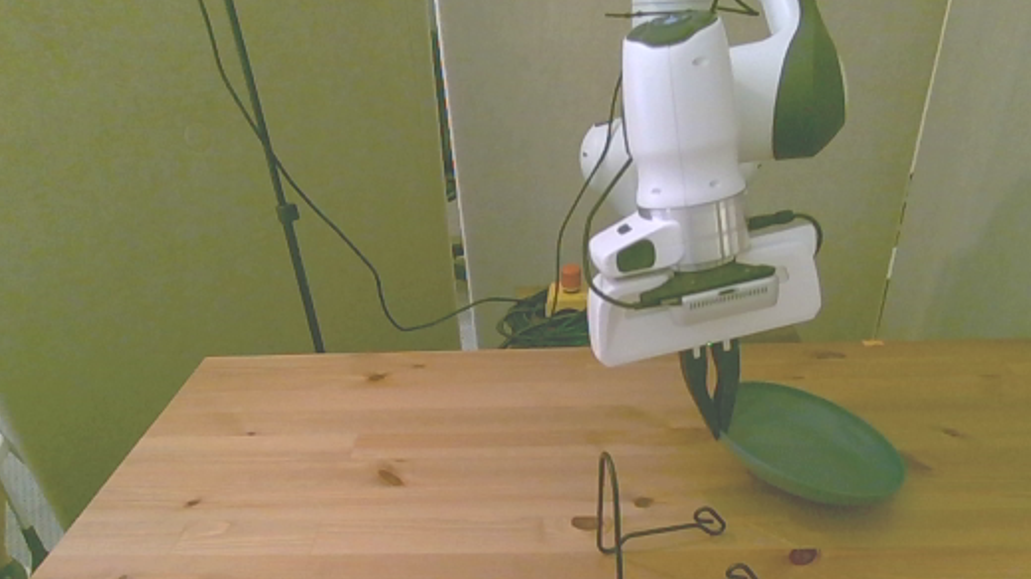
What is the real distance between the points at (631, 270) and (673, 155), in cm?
9.1
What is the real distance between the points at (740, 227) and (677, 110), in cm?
10.5
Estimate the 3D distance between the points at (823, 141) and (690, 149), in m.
0.140
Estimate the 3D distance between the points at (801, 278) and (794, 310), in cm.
2.8
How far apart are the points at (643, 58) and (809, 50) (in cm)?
14.7
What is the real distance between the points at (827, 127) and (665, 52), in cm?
16.3
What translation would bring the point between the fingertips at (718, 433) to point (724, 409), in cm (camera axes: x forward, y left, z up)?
-2.2, -0.1, 2.2
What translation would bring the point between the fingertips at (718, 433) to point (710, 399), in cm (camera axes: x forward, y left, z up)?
-2.8, 1.3, 3.1
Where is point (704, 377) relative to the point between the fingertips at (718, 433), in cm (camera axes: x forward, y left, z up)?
-3.7, 2.0, 5.0
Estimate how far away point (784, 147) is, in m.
0.644
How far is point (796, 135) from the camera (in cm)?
63.0
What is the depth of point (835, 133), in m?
0.641
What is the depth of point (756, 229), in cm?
64.5
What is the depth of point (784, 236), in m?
0.644
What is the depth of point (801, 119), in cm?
61.9
